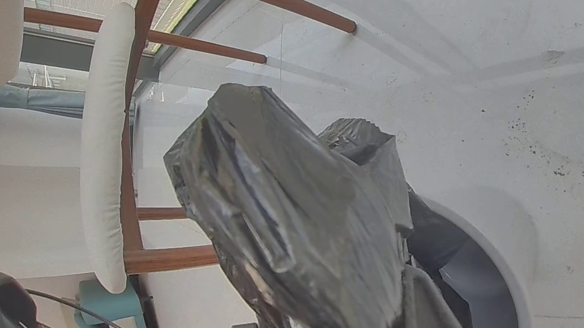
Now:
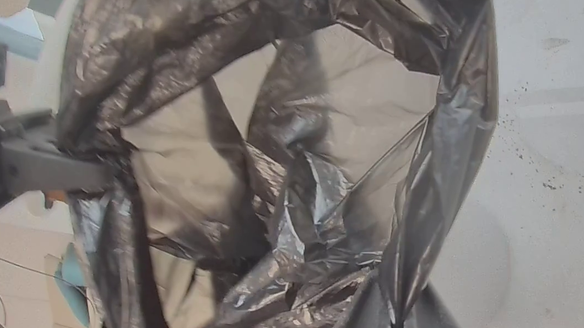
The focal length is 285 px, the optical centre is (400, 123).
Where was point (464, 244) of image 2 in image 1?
[496, 226]
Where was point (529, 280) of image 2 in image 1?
[552, 246]
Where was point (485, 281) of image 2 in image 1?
[517, 252]
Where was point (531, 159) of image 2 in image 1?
[542, 153]
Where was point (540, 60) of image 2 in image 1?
[542, 71]
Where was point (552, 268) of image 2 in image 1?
[568, 234]
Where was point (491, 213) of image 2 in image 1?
[515, 199]
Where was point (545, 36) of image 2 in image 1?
[544, 49]
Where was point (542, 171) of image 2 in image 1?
[552, 162]
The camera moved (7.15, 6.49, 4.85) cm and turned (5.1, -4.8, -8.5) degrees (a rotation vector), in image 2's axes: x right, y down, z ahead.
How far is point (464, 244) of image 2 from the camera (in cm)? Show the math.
In image 1: (496, 226)
Lens distortion: too large to triangulate
Depth ~ 32.6 cm
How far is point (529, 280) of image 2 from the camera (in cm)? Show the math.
In image 1: (552, 246)
Lens distortion: too large to triangulate
Depth ~ 27.2 cm
